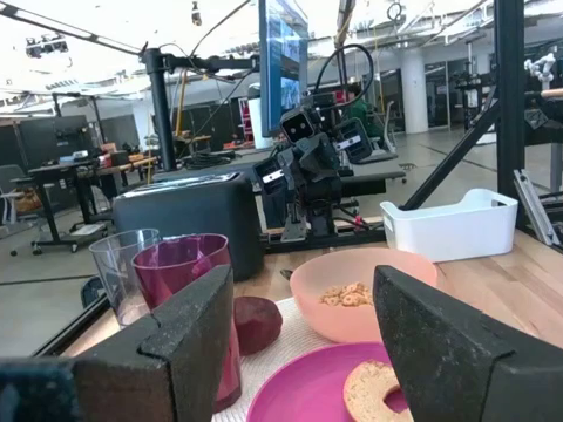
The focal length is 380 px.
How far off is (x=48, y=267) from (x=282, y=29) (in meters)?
3.606

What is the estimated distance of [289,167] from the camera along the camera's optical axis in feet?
1.921

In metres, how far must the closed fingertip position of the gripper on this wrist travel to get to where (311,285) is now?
0.407

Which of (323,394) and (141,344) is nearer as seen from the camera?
(141,344)

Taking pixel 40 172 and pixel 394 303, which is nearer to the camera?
pixel 394 303

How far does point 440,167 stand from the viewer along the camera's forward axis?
71.9 centimetres

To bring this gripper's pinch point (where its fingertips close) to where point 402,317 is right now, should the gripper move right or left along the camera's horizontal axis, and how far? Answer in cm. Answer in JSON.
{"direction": "right", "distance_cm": 2.1}

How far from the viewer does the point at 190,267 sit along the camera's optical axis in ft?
1.035

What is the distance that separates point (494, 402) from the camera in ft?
0.191

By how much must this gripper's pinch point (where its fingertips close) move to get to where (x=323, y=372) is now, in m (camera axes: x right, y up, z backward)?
(0.034, -0.138, -0.263)

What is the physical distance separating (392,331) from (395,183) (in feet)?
3.707

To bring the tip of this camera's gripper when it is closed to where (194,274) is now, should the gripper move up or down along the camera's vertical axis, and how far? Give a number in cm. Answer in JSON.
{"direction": "down", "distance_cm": 3.4}

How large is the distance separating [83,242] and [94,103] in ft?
6.179

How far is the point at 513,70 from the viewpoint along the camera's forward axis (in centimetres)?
67.8

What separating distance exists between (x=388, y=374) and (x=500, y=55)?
0.609 m

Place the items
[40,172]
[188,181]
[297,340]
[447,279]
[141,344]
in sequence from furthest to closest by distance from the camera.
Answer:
[40,172] → [188,181] → [447,279] → [297,340] → [141,344]

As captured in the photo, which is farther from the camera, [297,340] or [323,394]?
[297,340]

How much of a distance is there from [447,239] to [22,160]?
17.667 ft

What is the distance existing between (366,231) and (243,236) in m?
0.262

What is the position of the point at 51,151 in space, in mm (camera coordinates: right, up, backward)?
(-2607, 670, -4202)

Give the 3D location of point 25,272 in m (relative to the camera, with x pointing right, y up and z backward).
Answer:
(-2.526, -0.607, -3.636)

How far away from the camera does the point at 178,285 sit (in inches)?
12.45

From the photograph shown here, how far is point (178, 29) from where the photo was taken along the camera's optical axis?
4724mm

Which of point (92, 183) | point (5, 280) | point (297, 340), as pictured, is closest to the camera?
point (297, 340)

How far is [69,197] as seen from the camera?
191.75 inches

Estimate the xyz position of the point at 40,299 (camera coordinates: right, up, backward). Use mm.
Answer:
(-1916, -705, -2936)

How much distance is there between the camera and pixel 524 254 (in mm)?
599
